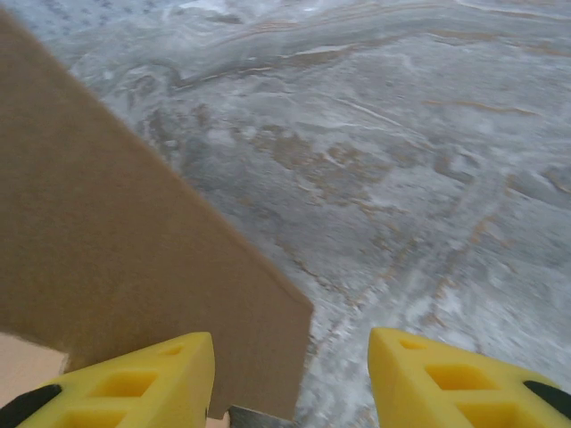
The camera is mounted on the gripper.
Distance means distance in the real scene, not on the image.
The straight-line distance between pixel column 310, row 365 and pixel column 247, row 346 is 0.084 m.
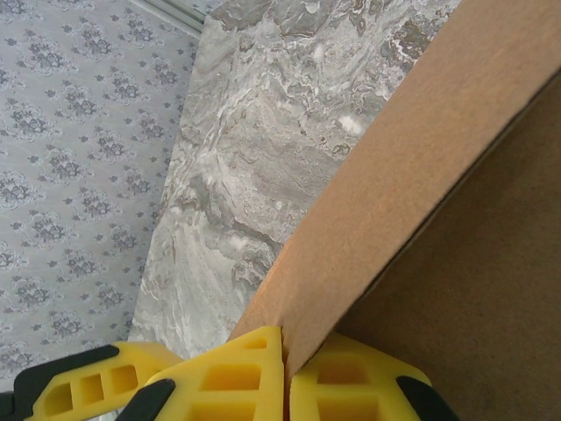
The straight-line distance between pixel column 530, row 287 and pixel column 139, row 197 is 0.697 m.
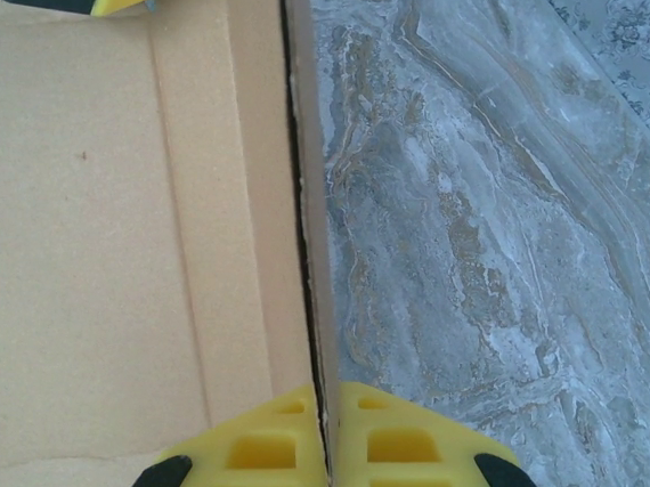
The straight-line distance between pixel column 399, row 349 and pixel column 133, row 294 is 0.198 m.
